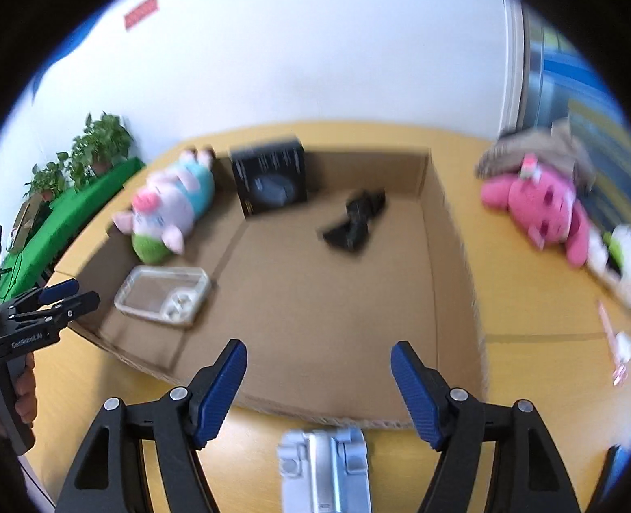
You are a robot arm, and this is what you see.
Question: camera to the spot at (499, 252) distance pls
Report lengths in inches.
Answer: roughly 11.1 in

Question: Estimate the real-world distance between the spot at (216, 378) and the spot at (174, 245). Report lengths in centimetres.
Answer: roughly 27.1 cm

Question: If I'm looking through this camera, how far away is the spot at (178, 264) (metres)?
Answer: roughly 0.316 m

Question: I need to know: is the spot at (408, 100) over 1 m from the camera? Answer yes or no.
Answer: no

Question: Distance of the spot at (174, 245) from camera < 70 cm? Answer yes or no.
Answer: yes

